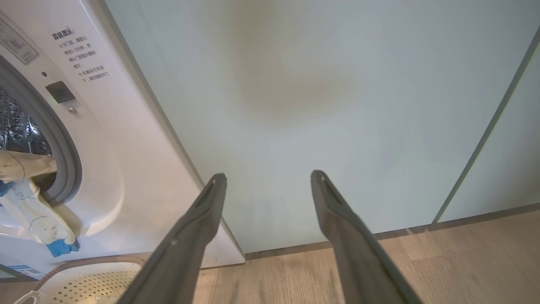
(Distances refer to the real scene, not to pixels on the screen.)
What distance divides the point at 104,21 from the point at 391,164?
0.375 metres

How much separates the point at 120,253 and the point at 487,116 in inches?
27.07

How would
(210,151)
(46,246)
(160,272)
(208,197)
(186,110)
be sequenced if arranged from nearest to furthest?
(160,272), (208,197), (186,110), (210,151), (46,246)

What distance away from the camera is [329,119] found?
9.62 inches

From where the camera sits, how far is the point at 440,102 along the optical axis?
243 mm

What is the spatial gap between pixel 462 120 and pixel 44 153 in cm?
61.4

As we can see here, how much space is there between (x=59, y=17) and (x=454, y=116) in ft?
1.427

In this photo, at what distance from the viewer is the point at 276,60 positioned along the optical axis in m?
0.196

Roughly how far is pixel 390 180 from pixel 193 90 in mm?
319

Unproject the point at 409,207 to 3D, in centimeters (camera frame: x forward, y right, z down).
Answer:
(38.8, 26.8, 10.7)

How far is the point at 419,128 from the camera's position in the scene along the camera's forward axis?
26.6 cm

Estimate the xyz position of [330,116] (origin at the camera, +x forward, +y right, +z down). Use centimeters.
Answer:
(24.2, 7.2, -4.2)

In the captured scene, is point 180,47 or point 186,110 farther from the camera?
point 186,110

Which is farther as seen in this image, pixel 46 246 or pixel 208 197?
pixel 46 246

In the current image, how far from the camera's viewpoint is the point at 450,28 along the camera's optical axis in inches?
7.47

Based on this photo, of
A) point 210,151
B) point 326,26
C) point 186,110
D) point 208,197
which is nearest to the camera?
point 208,197

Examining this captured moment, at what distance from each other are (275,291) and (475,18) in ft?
1.833

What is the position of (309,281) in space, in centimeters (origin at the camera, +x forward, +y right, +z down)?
(46.6, 9.2, 29.7)

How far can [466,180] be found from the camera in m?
0.349

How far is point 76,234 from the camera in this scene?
374mm

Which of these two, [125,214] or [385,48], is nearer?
[385,48]

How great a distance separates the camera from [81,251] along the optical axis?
0.409 meters

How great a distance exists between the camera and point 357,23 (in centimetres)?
18.1
